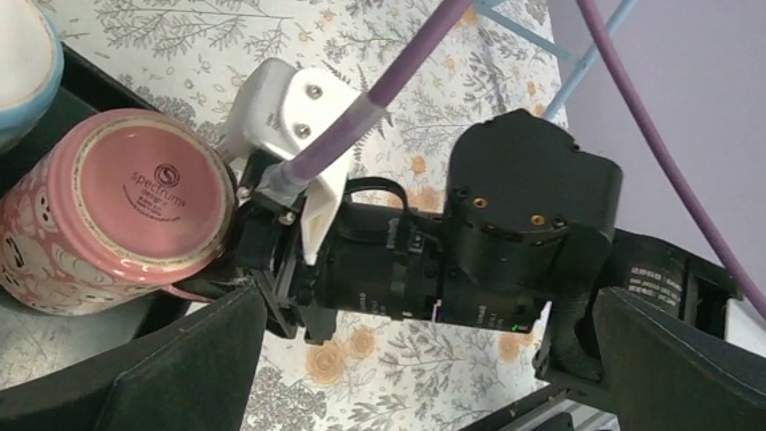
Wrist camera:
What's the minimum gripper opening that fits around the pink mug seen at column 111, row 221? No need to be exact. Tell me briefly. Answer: Probably around 75 mm.
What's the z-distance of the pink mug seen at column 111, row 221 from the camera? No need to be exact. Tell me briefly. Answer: Roughly 249 mm.
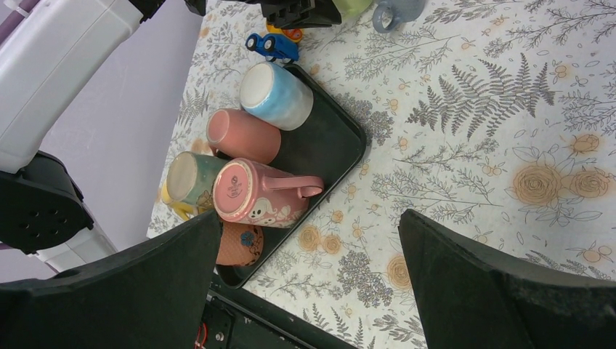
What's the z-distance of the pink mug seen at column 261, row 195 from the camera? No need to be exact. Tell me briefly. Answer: Roughly 400 mm.
